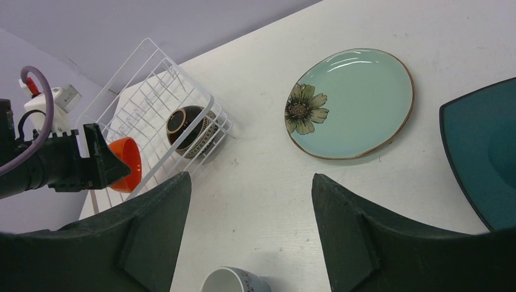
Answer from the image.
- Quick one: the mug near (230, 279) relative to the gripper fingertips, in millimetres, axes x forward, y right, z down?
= [195, -31, 157]
